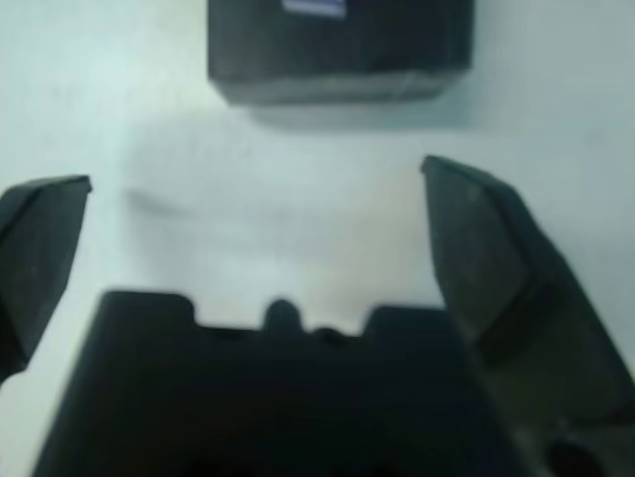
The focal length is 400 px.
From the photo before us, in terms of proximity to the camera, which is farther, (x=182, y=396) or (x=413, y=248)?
(x=413, y=248)

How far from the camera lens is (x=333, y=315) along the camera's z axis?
123 millimetres

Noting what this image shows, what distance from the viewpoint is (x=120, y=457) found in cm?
3.9

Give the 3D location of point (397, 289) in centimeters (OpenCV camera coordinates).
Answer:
(2.3, 1.5, 12.3)

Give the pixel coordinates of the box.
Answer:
[342,46]

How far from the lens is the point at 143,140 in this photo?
0.111 m

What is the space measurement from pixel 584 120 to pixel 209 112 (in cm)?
10.0

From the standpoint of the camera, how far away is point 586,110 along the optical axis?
0.117 meters

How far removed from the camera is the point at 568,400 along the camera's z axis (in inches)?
2.80

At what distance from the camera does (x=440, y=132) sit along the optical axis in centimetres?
11.6

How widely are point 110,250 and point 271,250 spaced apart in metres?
0.049

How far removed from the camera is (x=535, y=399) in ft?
0.250

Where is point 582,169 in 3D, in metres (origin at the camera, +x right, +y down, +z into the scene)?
(0.070, -0.019, 0.120)

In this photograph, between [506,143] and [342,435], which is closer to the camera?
[342,435]

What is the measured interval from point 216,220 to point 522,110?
0.289 ft

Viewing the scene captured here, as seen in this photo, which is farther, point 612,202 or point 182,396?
point 612,202

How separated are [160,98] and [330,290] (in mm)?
74

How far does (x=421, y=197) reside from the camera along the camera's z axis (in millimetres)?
119
